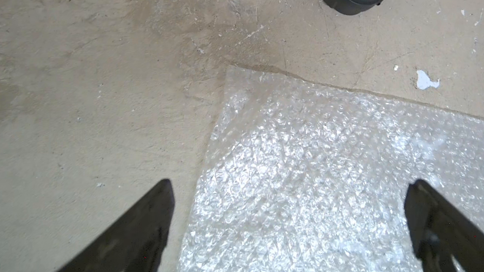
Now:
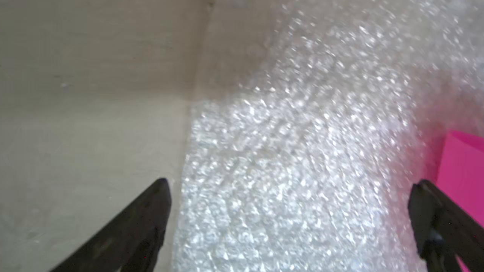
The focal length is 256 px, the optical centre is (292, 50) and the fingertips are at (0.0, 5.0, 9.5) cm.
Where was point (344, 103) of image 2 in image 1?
[313, 186]
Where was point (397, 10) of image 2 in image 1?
[350, 114]
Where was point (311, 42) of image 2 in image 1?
[287, 136]
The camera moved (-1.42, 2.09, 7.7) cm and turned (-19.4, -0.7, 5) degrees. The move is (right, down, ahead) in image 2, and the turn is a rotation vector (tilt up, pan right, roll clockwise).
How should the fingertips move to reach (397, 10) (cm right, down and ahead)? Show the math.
In image 1: (350, 114)
Lens distortion: small
Corrected for the turn = (350, 114) rotated by (19.4, 0.7, -5) degrees = (353, 21)
Disparity in x = 353 − 397 = -44 px
Pixels from centre = 353 − 292 = 61 px
Depth = (focal length × move right − pixels from centre × move ahead) / disparity = (256 × (-1.42) − 61 × 7.7) / (-44) = (-363.52 − 469.7) / (-44) = -833.22 / (-44) = 18.9 cm
Right of the camera ≈ 7.8 cm
Down from the camera ≈ -2.8 cm
From the fingertips = (right, down, depth) − fingertips = (7.8, -2.8, 18.9) − (0.0, 5.0, 9.5) = (7.8, -7.8, 9.4) cm
If I closed now, would that point be between the fingertips? no
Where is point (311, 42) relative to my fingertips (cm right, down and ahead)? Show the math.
In image 1: (287, 136)
Lens distortion: small, but non-square pixels can throw off triangulation
Depth by eye ≈ 17.6 cm
Right of the camera = (x − centre x) × depth / focal length = (311 − 292) × 17.6 / 256 = 1.3 cm
Down from the camera = (y − centre y) × depth / focal length = (42 − 50) × 17.6 / 256 = -0.6 cm
From the fingertips = (right, down, depth) − fingertips = (1.3, -0.6, 17.6) − (0.0, 5.0, 9.5) = (1.3, -5.6, 8.1) cm
If I closed now, would that point be between the fingertips? no
